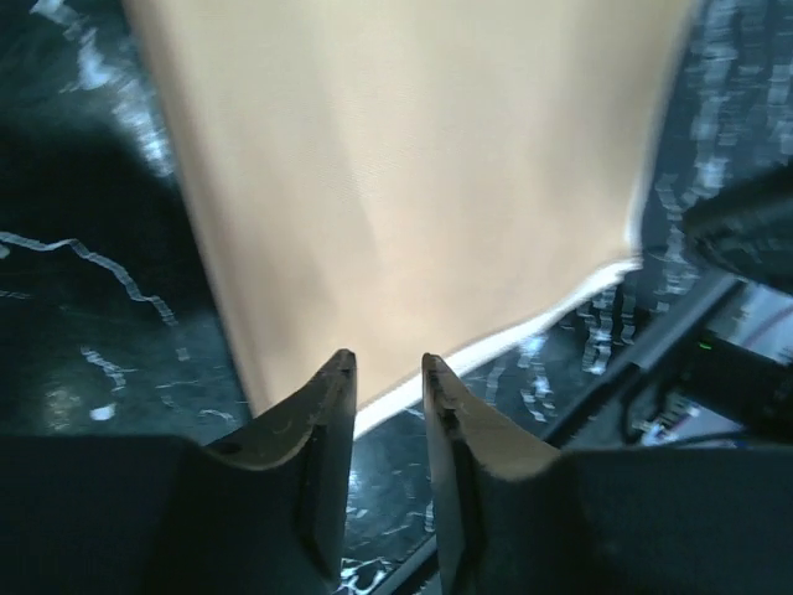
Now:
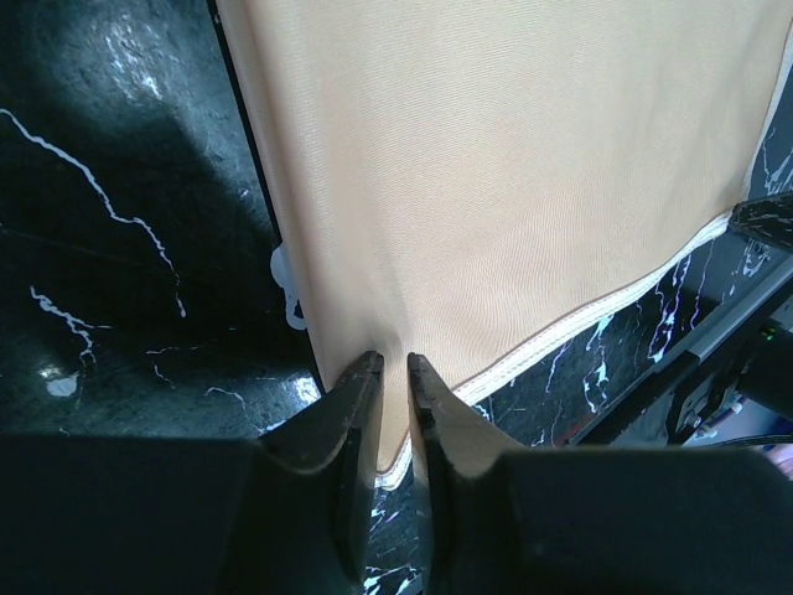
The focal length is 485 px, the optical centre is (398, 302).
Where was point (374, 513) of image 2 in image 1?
[348, 510]
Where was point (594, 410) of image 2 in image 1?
[539, 419]
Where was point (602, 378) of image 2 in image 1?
[544, 390]
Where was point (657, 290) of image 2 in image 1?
[580, 313]
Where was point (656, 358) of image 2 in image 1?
[595, 371]
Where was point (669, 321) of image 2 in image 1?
[601, 338]
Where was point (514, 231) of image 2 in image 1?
[434, 279]
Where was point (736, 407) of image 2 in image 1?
[692, 411]
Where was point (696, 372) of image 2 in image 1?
[640, 381]
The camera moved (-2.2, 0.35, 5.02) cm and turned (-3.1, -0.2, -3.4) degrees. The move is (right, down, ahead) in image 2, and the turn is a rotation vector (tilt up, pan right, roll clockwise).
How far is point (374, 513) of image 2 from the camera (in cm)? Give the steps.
Same point in image 1: (348, 510)
Lens distortion: small
With the camera's turn undone = (348, 510) rotated by (3.1, 0.2, 3.4) degrees = (340, 476)
Shift in y = 476 - 513 = -37 px
Pixels from centre = 476 - 302 = 174 px
Depth = (focal length * move down - pixels from centre * move ahead) / shift = (485 * 0.35 - 174 * 5.02) / (-37) = (169.75 - 873.48) / (-37) = -703.73 / (-37) = 19.0 cm
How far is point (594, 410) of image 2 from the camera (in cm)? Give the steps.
Same point in image 1: (539, 419)
Lens distortion: small
With the camera's turn undone = (539, 419) rotated by (3.1, 0.2, 3.4) degrees = (533, 400)
Shift in x = 533 - 594 = -61 px
Pixels from centre = 533 - 398 = 135 px
Depth = (focal length * move right - pixels from centre * move ahead) / shift = (485 * (-2.2) - 135 * 5.02) / (-61) = (-1067 - 677.7) / (-61) = -1744.7 / (-61) = 28.6 cm
